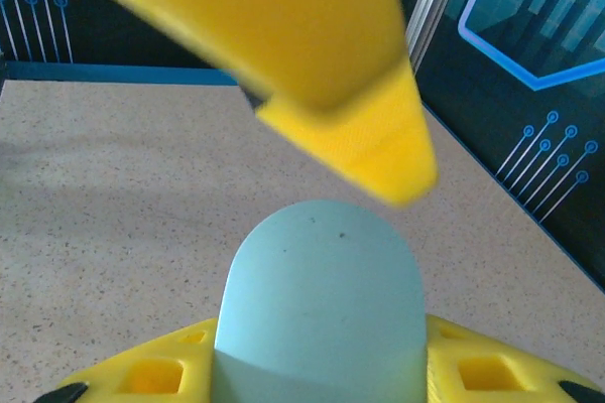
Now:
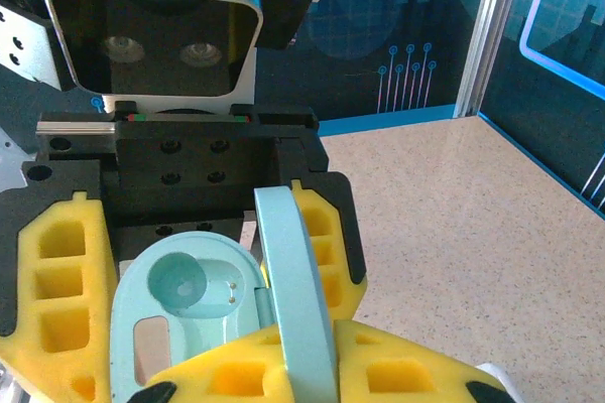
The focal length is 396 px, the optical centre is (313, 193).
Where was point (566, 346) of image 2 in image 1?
[480, 312]
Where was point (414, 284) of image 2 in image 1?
hidden
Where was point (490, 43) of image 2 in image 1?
[431, 19]
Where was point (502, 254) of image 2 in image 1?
[426, 222]
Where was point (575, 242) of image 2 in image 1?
[490, 217]
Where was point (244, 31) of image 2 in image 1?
moved
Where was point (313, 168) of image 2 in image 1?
moved
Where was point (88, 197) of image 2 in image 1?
out of view
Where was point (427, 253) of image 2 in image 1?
hidden
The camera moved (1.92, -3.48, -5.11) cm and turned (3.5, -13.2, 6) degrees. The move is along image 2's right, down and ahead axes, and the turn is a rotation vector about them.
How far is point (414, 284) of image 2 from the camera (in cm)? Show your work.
Same point in image 1: hidden, so can't triangulate
Depth by eye ≈ 49.4 cm
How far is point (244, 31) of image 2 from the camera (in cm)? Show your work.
Same point in image 1: it moved, so can't triangulate
Depth by eye ≈ 9.0 cm
